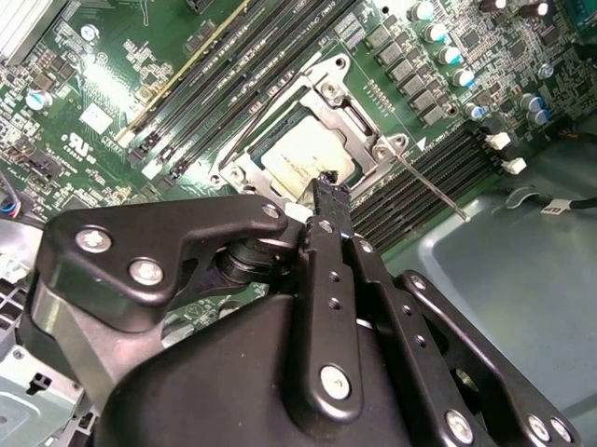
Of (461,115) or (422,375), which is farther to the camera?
(461,115)

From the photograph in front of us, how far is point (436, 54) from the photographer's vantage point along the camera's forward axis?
0.191 metres

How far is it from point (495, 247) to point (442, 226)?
41mm

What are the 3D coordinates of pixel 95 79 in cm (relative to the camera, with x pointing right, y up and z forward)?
(-10.3, 7.3, 18.7)

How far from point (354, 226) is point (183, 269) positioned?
0.505 feet

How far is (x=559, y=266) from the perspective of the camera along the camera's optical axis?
170mm

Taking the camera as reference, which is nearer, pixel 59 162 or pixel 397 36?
pixel 397 36

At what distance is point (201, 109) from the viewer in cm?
19.5

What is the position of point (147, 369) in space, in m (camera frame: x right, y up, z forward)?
(-0.025, -0.024, 0.060)

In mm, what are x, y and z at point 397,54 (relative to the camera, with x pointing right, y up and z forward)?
(50, 84, 184)

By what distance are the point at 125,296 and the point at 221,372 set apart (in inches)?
0.85

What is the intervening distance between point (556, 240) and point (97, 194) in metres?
0.250

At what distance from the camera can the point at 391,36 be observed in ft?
0.607

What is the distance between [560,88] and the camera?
0.669ft

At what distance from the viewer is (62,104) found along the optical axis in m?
0.192

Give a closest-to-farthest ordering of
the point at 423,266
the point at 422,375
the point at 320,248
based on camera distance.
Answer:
the point at 422,375 < the point at 320,248 < the point at 423,266

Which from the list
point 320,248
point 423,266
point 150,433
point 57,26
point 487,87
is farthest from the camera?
point 423,266

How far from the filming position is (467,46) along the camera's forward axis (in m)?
0.191

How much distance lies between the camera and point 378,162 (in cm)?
21.1

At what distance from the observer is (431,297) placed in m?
0.115

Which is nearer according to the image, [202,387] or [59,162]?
[202,387]

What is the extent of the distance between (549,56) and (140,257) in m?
0.228

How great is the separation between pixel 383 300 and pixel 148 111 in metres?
0.161
